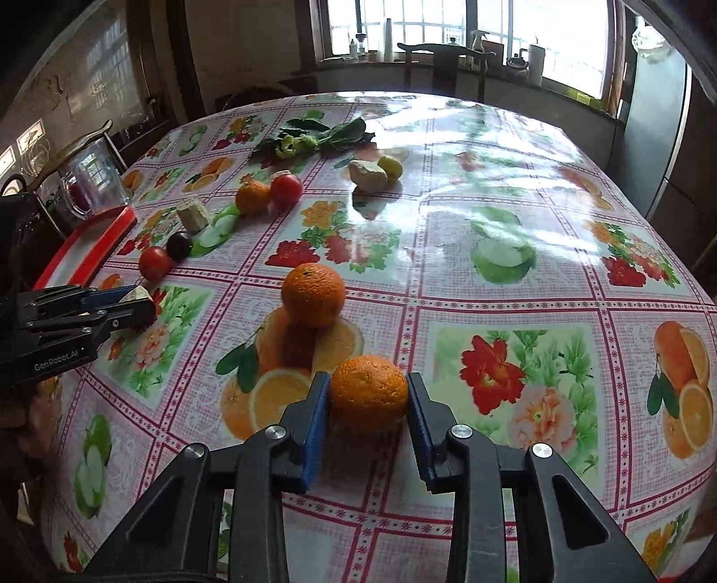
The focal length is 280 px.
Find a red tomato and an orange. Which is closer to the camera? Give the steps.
Red tomato: pixel (155, 262), depth ≈ 18.1 cm
Orange: pixel (312, 290), depth ≈ 13.9 cm
Comparison: 13.9 < 18.1
Closer: orange
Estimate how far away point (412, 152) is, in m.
0.28
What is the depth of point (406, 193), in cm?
24.1
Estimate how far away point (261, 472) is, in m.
0.06
